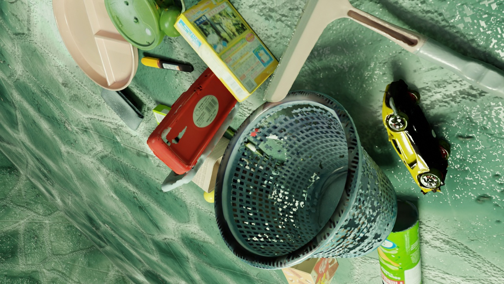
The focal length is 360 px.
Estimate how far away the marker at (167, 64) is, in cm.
68.2
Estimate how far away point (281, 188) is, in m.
0.714
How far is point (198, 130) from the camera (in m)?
0.536
